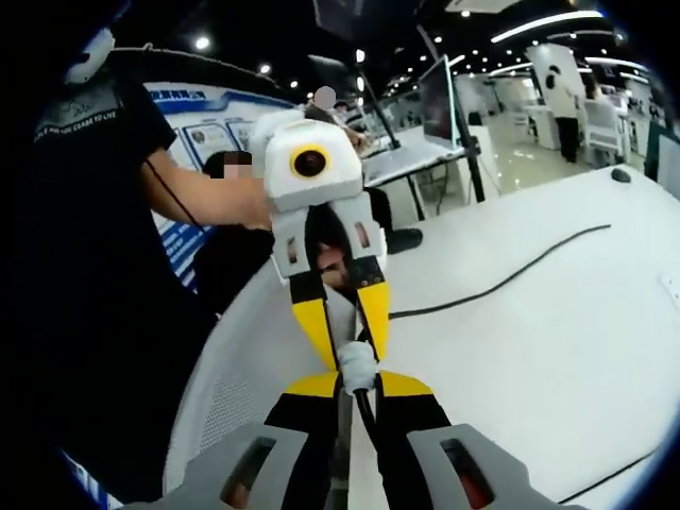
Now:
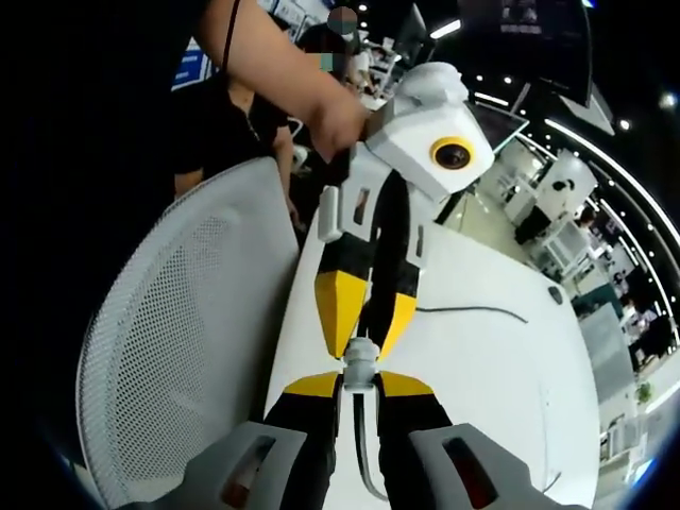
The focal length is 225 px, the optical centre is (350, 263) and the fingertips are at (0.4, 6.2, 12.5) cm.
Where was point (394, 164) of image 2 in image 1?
[300, 203]
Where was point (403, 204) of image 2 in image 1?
[333, 219]
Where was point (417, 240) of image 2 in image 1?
[359, 236]
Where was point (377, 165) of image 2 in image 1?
[294, 214]
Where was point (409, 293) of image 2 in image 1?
[373, 282]
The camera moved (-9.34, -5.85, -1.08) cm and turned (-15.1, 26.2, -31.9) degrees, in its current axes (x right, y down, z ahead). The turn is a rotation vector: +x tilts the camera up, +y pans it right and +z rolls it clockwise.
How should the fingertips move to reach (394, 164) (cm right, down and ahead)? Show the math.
In image 1: (300, 203)
Lens distortion: small
Corrected for the turn = (300, 203) rotated by (15.1, -26.2, 31.9) degrees = (238, 54)
Parallax in x = 238 − 394 = -156 px
Pixels from centre = 238 − 350 = -112 px
Depth = (focal length × move right − pixels from centre × move ahead) / parallax = (225 × (-9.34) − (-112) × (-1.08)) / (-156) = (-2101.5 − 120.96) / (-156) = -2222.46 / (-156) = 14.2 cm
Right of the camera ≈ 3.1 cm
Down from the camera ≈ -6.9 cm
Offset = (right, down, depth) − fingertips = (3.1, -6.9, 14.2) − (0.4, 6.2, 12.5) = (2.7, -13.1, 1.7) cm
Between the fingers? no
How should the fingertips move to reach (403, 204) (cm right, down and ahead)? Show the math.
In image 1: (333, 219)
Lens distortion: small
Corrected for the turn = (333, 219) rotated by (15.1, -26.2, 31.9) degrees = (269, 109)
Parallax in x = 269 − 403 = -134 px
Pixels from centre = 269 − 350 = -81 px
Depth = (focal length × move right − pixels from centre × move ahead) / parallax = (225 × (-9.34) − (-81) × (-1.08)) / (-134) = (-2101.5 − 87.48) / (-134) = -2188.98 / (-134) = 16.3 cm
Right of the camera ≈ 4.0 cm
Down from the camera ≈ -4.5 cm
Offset = (right, down, depth) − fingertips = (4.0, -4.5, 16.3) − (0.4, 6.2, 12.5) = (3.6, -10.7, 3.8) cm
Between the fingers? no
